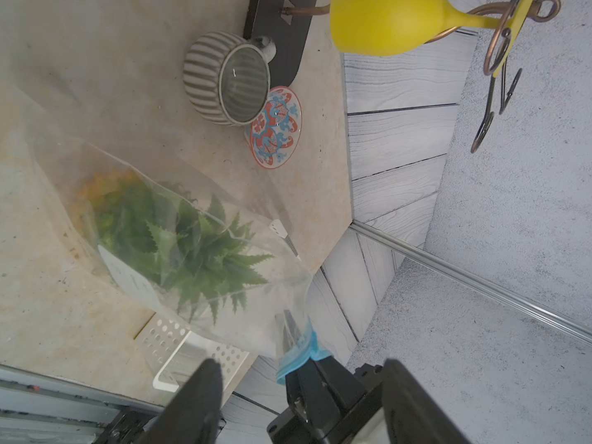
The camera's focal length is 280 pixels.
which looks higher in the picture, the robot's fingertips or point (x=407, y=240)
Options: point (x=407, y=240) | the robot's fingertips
point (x=407, y=240)
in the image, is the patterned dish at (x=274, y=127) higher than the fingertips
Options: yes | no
yes
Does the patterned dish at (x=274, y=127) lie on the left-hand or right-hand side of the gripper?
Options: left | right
left
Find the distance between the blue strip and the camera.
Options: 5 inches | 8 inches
8 inches
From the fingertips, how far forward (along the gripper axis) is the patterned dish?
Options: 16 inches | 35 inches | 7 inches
16 inches
